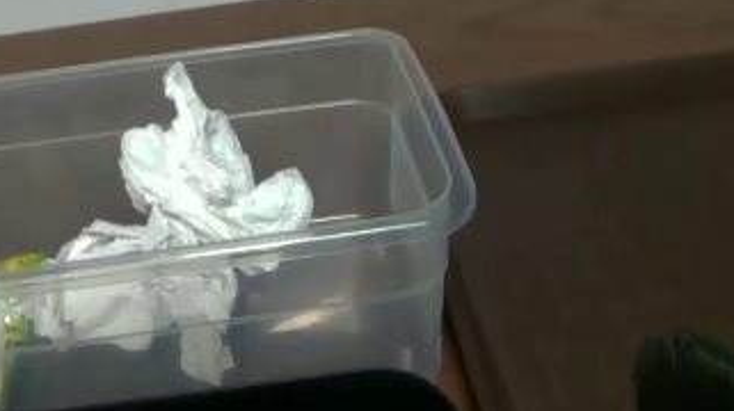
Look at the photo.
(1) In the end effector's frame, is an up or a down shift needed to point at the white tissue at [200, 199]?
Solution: Shift down.
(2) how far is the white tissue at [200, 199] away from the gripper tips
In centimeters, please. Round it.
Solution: Looks like 20 cm.
